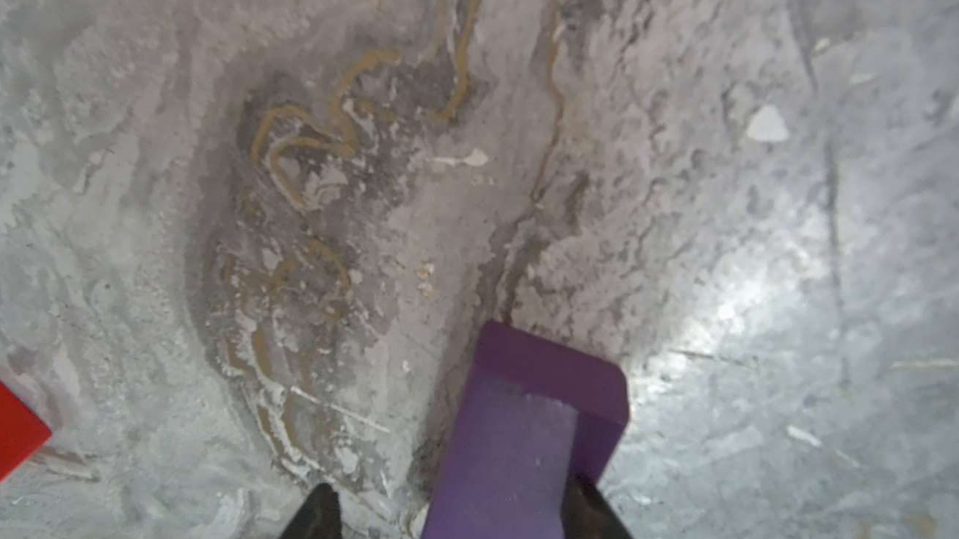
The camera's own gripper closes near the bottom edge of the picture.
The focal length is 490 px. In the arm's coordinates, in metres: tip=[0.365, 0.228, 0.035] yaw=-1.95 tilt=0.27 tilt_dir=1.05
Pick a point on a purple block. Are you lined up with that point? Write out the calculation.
Purple block: pixel (515, 468)
Spot straight below the gripper: (470, 479)
Error right in the picture: about 0.010 m
Error up in the picture: about 0.005 m
Picture right, in the arm's axes = (cos(yaw), sin(yaw)) = (cos(-1.95), sin(-1.95)) = (-0.370, -0.929)
Picture up, in the arm's axes = (-sin(yaw), cos(yaw)) = (0.929, -0.370)
Move = error right * picture right + error up * picture up = 0.010 * (-0.370, -0.929) + 0.005 * (0.929, -0.370) = (0.001, -0.011) m
New position = tip + move = (0.365, 0.228) + (0.001, -0.011) = (0.366, 0.217) m
Distance to move = sqrt(0.001^2 + (-0.011)^2) = 0.011 m
Lined up (within 0.02 m)? 0.011 < 0.02, so yes
